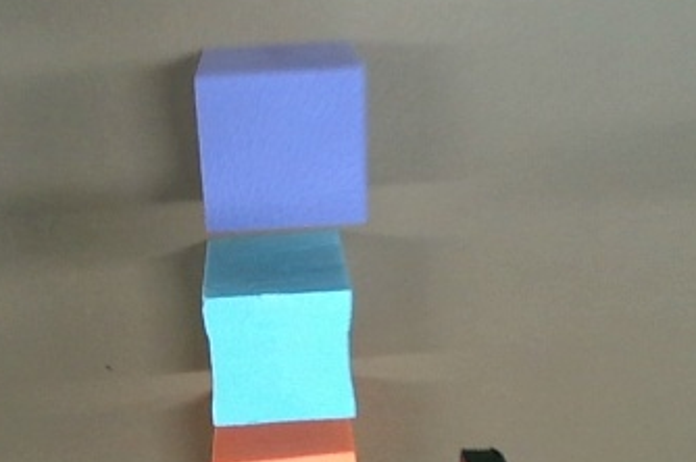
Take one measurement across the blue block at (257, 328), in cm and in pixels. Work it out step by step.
True size ≈ 5.6 cm
Endpoints: (206, 332), (350, 323)
Size in the image = √((350 - 206)² + (332 - 323)²) = 144 px
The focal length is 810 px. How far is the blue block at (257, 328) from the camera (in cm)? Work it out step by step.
Distance = focal length × true size / size in the image = 810 × 5.6 / 144 = 31.5 cm
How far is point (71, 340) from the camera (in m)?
0.39
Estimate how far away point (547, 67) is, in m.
0.34
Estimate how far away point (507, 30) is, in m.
0.34
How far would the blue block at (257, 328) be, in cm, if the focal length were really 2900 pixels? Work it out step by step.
Distance = focal length × true size / size in the image = 2900 × 5.6 / 144 = 112.8 cm
